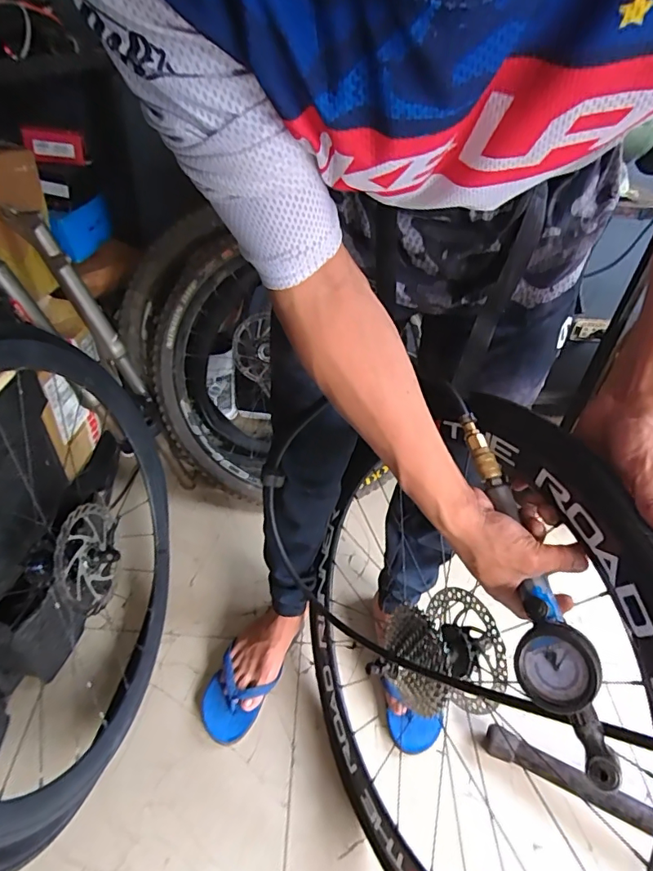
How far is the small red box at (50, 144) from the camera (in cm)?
102.3
